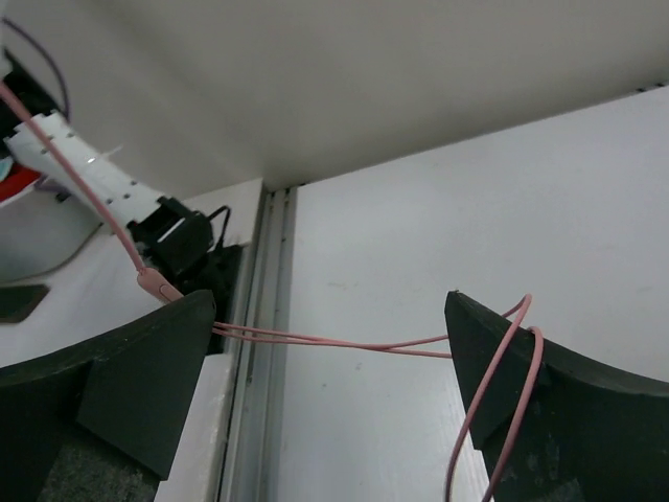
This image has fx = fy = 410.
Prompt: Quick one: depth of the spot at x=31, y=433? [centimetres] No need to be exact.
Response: ~6 centimetres

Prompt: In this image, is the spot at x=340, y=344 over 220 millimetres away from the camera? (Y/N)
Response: Y

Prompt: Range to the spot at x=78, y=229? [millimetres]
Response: ~774 millimetres

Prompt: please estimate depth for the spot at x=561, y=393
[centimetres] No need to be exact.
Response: ~7 centimetres

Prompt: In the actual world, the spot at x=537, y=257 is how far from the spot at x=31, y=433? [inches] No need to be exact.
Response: ~19 inches

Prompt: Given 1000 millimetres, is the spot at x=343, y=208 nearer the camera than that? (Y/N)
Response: Y

